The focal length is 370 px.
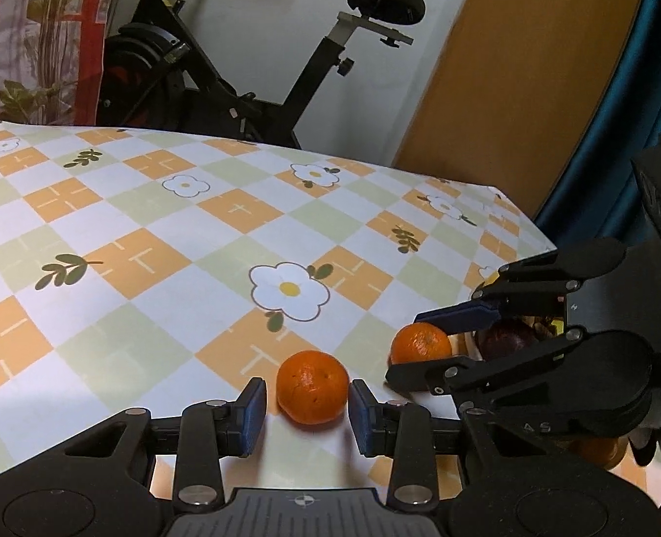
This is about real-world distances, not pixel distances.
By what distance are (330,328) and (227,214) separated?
13.0 centimetres

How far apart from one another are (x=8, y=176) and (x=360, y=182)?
1.248ft

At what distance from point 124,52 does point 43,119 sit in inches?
13.23

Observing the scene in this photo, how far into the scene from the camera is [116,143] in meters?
0.329

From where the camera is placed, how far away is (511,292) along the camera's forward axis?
0.188m

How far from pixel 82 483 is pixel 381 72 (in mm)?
1254

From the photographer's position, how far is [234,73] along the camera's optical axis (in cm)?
112.6

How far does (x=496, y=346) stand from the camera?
203mm

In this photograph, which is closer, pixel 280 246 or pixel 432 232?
pixel 280 246

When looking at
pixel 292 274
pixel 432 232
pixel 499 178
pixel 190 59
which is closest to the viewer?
pixel 292 274

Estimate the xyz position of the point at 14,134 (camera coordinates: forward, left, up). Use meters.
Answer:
(0.292, 0.369, 0.173)

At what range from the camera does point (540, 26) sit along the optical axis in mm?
458

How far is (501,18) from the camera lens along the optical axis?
1.542ft

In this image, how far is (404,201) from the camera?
16.72 inches

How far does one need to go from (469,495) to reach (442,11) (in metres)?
1.280

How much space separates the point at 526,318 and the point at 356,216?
0.642 ft

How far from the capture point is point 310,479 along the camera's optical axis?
0.146 meters

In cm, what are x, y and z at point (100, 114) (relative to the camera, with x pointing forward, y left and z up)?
(93.8, 72.6, 51.8)

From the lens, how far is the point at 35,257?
0.597ft

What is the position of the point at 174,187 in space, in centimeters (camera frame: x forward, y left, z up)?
(29.3, 13.4, 7.2)

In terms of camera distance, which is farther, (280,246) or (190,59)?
(190,59)

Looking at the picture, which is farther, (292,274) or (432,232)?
(432,232)

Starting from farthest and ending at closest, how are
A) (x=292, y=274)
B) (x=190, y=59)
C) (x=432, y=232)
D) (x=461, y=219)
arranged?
(x=190, y=59)
(x=461, y=219)
(x=432, y=232)
(x=292, y=274)
